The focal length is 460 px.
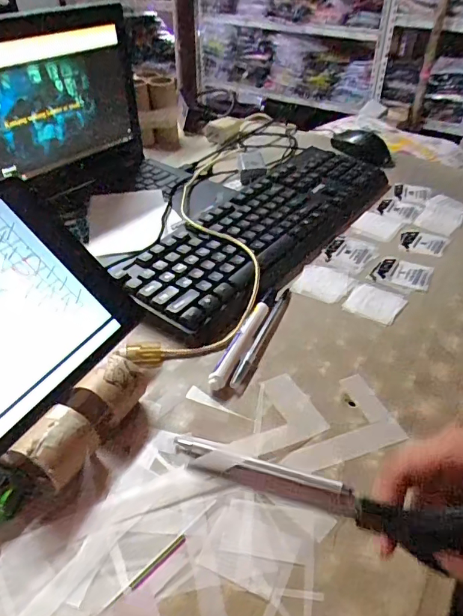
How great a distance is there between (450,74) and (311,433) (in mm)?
2722

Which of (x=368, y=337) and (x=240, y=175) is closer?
(x=368, y=337)

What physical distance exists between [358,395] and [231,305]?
151 millimetres

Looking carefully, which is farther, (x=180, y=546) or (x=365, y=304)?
(x=365, y=304)

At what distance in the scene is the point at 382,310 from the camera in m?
0.47

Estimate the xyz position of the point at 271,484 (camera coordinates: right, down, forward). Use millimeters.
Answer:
(28, 123, 317)

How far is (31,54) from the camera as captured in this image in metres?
0.74

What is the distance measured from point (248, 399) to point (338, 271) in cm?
21.9

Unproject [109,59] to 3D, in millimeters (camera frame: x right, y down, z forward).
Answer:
(-173, -354, 648)

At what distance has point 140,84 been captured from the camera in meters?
0.76

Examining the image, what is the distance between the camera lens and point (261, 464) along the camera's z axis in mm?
326

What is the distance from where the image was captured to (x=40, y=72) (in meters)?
0.57

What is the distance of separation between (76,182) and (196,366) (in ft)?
1.21

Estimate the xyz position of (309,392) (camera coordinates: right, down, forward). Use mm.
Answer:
(66, 72, 388)

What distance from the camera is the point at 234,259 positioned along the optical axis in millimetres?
499

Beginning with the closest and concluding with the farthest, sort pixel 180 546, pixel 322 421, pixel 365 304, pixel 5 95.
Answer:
pixel 180 546 < pixel 322 421 < pixel 365 304 < pixel 5 95

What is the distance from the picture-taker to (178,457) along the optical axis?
335 mm

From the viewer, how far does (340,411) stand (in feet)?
1.22

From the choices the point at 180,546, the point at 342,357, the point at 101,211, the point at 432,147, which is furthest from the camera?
the point at 432,147

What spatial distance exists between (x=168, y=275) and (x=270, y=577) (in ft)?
0.96

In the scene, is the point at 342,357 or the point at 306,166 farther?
the point at 306,166

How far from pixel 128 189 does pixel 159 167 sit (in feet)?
0.30

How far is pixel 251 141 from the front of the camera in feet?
2.70
